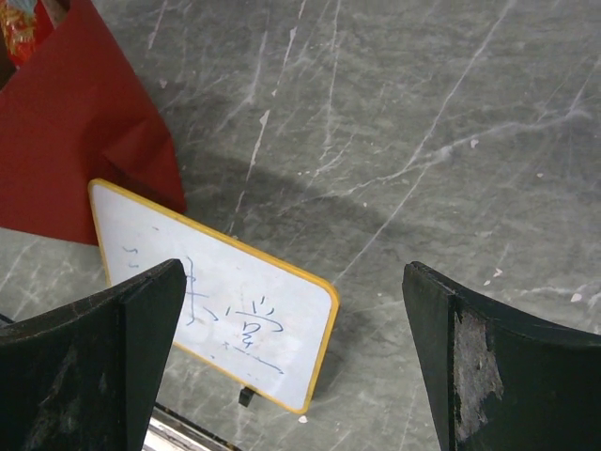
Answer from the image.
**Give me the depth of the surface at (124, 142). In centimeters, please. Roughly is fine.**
about 42 centimeters

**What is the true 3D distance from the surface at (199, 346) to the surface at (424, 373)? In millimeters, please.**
about 384 millimeters

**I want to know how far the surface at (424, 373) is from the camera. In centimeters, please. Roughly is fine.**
about 12 centimeters

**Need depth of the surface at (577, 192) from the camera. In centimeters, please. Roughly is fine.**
about 39 centimeters

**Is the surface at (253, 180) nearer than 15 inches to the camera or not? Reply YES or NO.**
NO

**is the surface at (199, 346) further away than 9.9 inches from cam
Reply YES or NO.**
YES

